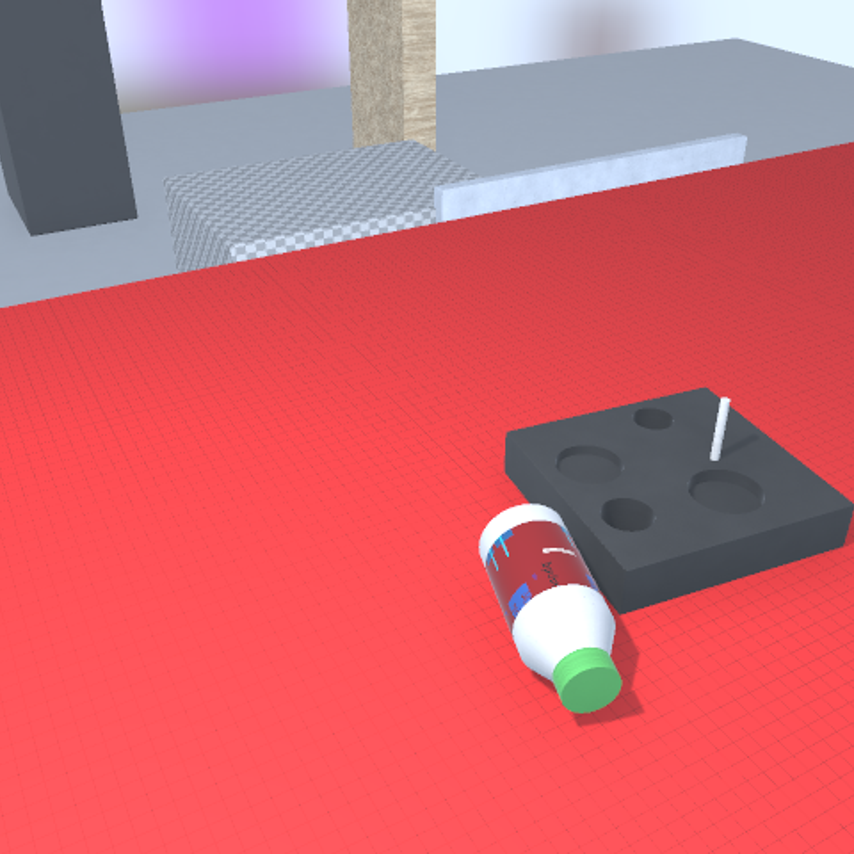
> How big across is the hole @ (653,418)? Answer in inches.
1.1
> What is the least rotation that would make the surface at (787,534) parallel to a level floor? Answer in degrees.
89
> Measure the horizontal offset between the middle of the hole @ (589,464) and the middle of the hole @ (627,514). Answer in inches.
2.1
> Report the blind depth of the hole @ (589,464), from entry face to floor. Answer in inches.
0.3
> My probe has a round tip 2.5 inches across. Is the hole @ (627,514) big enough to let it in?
No.
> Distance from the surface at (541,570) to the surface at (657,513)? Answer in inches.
4.1
